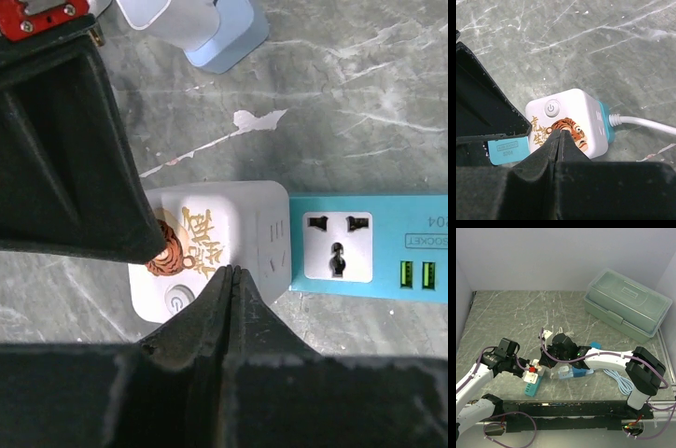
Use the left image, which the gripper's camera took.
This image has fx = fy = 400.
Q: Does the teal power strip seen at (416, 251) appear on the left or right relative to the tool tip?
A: Should be right.
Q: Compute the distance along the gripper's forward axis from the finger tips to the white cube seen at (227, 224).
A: Approx. 0.014m.
